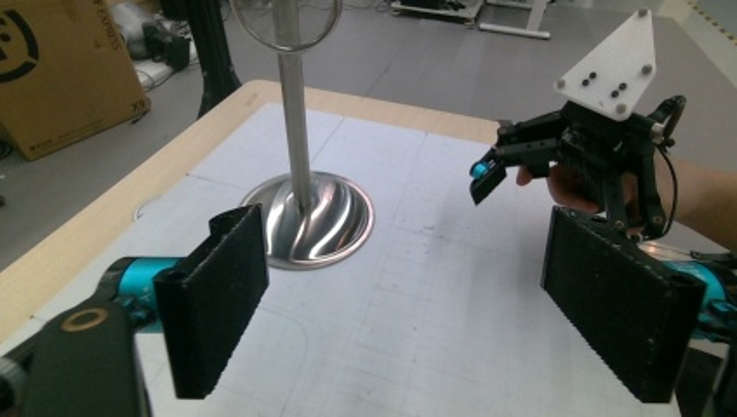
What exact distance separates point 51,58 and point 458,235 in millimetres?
1748

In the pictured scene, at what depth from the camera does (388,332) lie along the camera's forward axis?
0.31 metres

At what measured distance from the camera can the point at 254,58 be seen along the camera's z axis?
2294mm

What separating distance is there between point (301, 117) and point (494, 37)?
282.4 centimetres

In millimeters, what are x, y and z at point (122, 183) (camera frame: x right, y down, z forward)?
(-306, -31, 468)

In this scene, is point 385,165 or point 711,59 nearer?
point 385,165

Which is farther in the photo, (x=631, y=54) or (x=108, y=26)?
(x=108, y=26)

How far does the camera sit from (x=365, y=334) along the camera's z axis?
12.14 inches

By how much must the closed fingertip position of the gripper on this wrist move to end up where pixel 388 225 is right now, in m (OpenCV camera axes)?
(0.013, 0.012, 0.294)

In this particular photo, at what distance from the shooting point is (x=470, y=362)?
0.29 meters

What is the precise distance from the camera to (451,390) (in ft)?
0.91

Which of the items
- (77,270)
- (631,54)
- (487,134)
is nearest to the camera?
(631,54)

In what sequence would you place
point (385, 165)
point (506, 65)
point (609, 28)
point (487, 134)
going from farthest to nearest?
point (609, 28), point (506, 65), point (487, 134), point (385, 165)

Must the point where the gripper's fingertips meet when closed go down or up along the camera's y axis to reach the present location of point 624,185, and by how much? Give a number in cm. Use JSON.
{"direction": "up", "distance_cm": 2.4}

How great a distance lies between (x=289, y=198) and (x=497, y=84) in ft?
6.54

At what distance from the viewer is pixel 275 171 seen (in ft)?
1.54

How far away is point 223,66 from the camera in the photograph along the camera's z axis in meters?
1.32

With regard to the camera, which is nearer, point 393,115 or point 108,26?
point 393,115

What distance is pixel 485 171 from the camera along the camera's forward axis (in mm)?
332

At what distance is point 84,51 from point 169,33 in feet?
2.19

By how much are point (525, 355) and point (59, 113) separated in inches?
74.28

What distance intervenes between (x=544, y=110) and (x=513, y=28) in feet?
4.00

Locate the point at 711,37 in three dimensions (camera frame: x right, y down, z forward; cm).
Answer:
(260.9, -128.9, 283.3)

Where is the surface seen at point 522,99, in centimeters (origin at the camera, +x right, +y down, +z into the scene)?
(81.4, -56.4, 196.1)

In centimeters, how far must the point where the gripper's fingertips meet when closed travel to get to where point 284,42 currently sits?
21.6

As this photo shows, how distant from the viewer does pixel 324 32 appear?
0.880 feet

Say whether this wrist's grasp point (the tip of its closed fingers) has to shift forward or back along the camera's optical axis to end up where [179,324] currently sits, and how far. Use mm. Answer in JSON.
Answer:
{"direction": "back", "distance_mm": 47}
